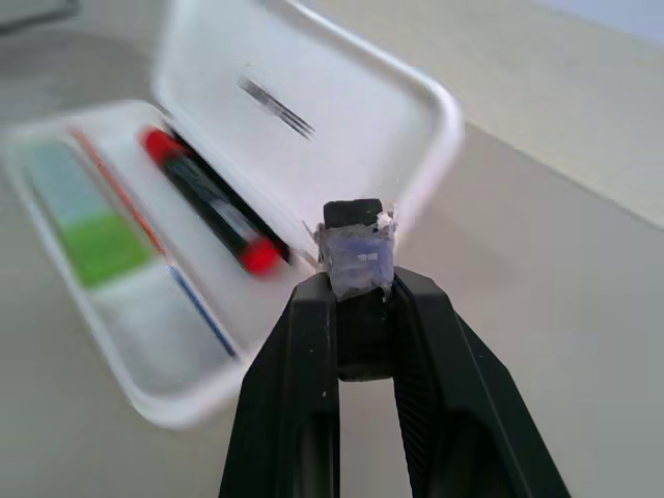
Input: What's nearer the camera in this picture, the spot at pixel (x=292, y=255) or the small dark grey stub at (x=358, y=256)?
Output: small dark grey stub at (x=358, y=256)
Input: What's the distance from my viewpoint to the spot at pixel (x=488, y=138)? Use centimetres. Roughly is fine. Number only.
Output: 30
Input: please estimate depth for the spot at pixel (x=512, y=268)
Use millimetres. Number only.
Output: 218
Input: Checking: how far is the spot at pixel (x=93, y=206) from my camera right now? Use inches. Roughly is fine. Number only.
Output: 8
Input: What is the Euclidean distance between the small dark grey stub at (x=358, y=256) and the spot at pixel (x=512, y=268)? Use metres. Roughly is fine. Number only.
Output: 0.16
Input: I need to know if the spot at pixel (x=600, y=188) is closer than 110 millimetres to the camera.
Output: no
